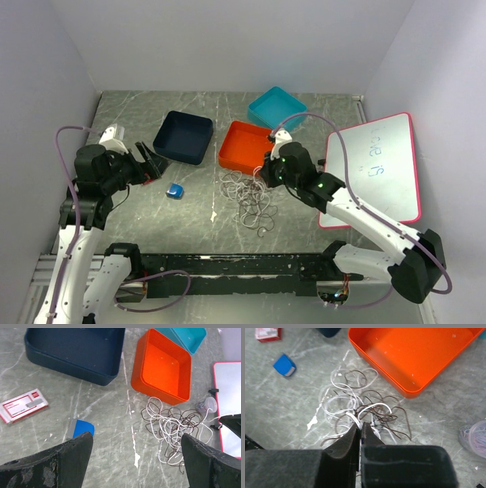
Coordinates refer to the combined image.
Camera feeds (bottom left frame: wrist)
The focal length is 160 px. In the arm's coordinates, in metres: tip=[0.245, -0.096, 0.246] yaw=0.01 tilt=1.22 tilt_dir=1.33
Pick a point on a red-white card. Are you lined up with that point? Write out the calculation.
Red-white card: at (21, 405)
Going straight down, the gripper lands at: (78, 445)
Error right in the image ≈ -0.110 m
Error up in the image ≈ 0.066 m
Image right, in the arm's axes = (cos(yaw), sin(yaw)) = (cos(0.01), sin(0.01)) = (1.000, 0.010)
Image up, in the arm's axes = (-sin(yaw), cos(yaw)) = (-0.010, 1.000)
Move = error right × image right + error up × image up = -0.110 × (1.000, 0.010) + 0.066 × (-0.010, 1.000) = (-0.111, 0.065) m
New position = tip + move = (0.245, -0.096) + (-0.111, 0.065) = (0.134, -0.031) m
Length of the move = √((-0.111)² + 0.065²) = 0.129 m
Lined up (within 0.02 m)? 0.129 ≥ 0.02, so no
